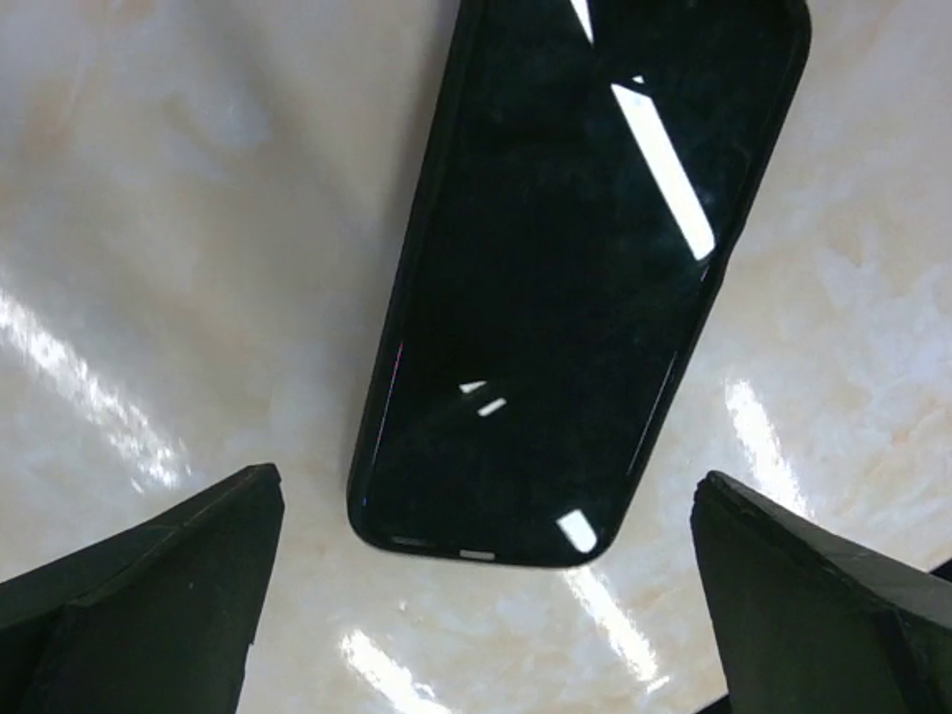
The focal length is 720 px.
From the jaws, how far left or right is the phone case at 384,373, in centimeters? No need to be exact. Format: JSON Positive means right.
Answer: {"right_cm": -2}
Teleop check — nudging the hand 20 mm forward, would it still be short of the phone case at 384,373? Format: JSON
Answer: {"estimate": true}
